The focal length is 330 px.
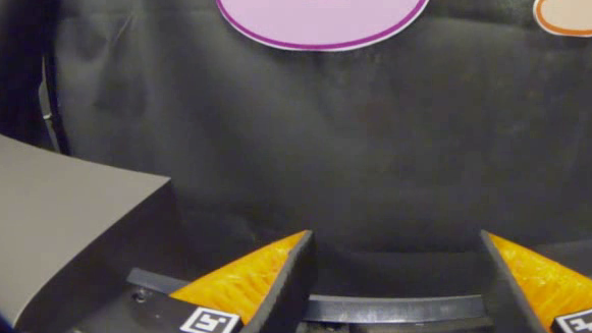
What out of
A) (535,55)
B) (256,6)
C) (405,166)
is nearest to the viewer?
(535,55)

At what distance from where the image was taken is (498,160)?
0.343m

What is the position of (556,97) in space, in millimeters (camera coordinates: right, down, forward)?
(285, -81, 279)

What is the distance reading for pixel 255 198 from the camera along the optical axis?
497mm

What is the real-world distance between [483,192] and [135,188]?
15.02 inches

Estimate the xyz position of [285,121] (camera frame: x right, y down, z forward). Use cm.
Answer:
(-1.3, -6.2, 40.8)

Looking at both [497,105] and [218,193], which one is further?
[218,193]

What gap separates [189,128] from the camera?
1.547 feet

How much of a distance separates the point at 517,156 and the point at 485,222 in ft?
0.395

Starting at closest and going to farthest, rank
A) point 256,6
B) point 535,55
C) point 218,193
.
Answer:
point 535,55, point 256,6, point 218,193

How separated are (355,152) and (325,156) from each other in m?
0.039

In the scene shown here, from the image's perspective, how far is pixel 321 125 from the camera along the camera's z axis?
15.54 inches

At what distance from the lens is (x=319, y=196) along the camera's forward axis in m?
0.452

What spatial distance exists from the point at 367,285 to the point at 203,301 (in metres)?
0.475

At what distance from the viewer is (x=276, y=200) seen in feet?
1.586

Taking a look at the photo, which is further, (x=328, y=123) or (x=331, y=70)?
(x=328, y=123)

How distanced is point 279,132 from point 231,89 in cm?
8.8

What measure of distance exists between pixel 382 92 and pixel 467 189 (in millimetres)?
179

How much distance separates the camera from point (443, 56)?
29.9 cm

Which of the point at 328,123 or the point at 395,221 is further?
the point at 395,221

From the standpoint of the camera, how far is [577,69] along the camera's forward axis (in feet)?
0.830

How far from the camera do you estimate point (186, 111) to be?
0.457 metres

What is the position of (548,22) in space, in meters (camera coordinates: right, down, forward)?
(0.238, -0.157, 0.224)
